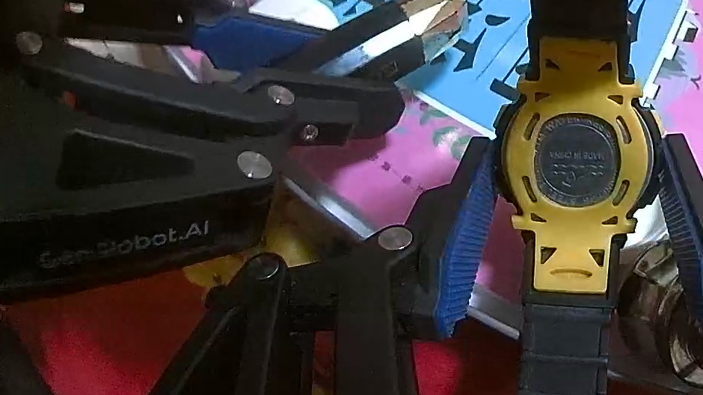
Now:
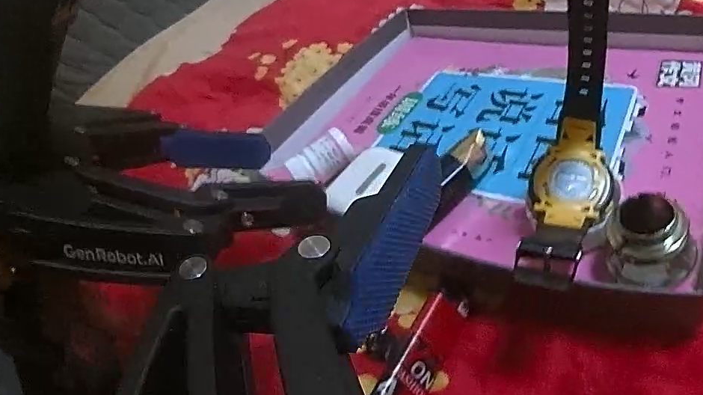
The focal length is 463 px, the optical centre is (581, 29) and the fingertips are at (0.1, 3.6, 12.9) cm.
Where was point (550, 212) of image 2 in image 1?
[545, 232]
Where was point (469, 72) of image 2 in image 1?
out of view
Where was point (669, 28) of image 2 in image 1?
out of view
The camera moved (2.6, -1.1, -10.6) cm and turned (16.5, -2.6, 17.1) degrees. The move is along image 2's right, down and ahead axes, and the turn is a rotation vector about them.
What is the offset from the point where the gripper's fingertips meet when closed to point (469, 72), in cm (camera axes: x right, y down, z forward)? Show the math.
Match in image 1: out of view, so can't triangulate
Depth by eye ≈ 36.7 cm
Right of the camera ≈ -9.1 cm
Down from the camera ≈ 3.5 cm
Offset = (right, down, depth) - fingertips = (-9.1, 3.5, 36.7) - (0.1, 3.6, 12.9) = (-9.2, -0.1, 23.8) cm
Would the fingertips close on that exact spot? no
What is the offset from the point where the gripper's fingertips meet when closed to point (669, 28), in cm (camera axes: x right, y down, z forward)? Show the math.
Match in image 1: out of view, so can't triangulate
Depth by eye ≈ 35.3 cm
Right of the camera = (x - centre x) · depth / focal length = (669 - 581) · 35.3 / 463 = 6.7 cm
Down from the camera = (y - centre y) · depth / focal length = (28 - 29) · 35.3 / 463 = -0.1 cm
Offset = (right, down, depth) - fingertips = (6.7, -0.1, 35.3) - (0.1, 3.6, 12.9) = (6.6, -3.7, 22.4) cm
Would the fingertips close on that exact spot? no
